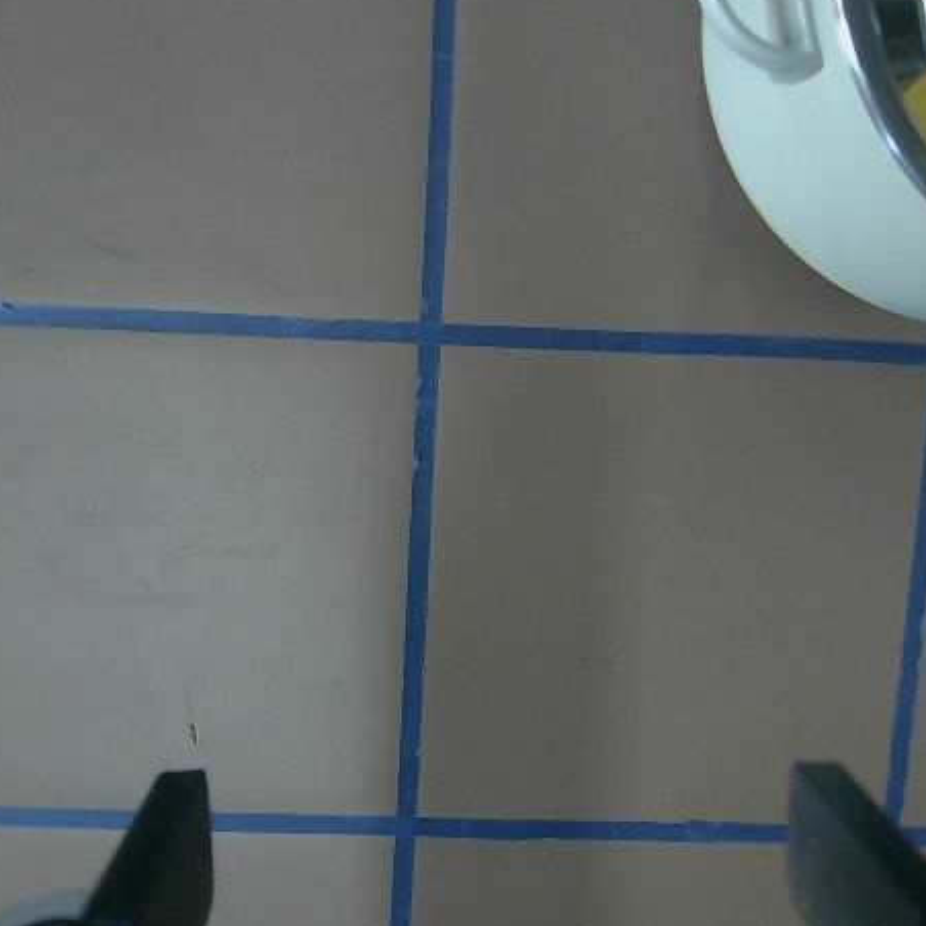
**How far laterally do the gripper fingers have to travel to be aligned with the pot at (843, 181)? In inches, please.**
The left-right offset of the pot at (843, 181) with respect to the end effector is 5.4 in to the right.

**Estimate how far from the lens the pot at (843, 181) is. In inches, please.**
From the viewpoint of this photo, the pot at (843, 181) is 13.1 in away.

**Teleop check: in the wrist view, should I jog up or down to line up with the pot at (843, 181), and how far? In inches, please.**
Seen from the wrist camera, the pot at (843, 181) sits off the gripper axis vertically, at 5.2 in up.

